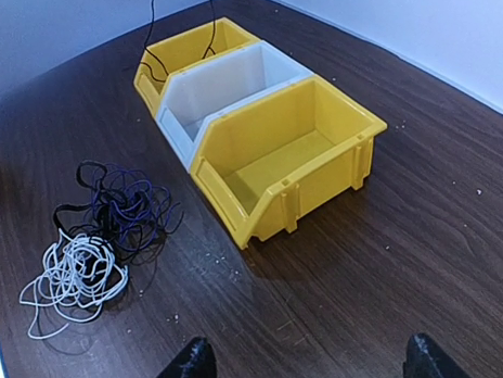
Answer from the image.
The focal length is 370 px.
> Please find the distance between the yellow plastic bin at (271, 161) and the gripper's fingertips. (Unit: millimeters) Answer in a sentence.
Right now, the yellow plastic bin at (271, 161) is 352 millimeters from the gripper tips.
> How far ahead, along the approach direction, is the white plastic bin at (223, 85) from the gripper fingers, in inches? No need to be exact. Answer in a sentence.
The white plastic bin at (223, 85) lies ahead of the gripper tips, along the gripper axis, by 17 inches.
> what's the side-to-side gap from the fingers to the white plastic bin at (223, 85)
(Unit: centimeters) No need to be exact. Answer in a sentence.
In the left-right direction, the white plastic bin at (223, 85) is displaced from the claw by 11 centimeters left.
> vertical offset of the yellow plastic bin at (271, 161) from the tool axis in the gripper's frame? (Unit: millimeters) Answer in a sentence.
In the gripper's own frame, the vertical correction needed to align with the yellow plastic bin at (271, 161) is 90 millimeters down.
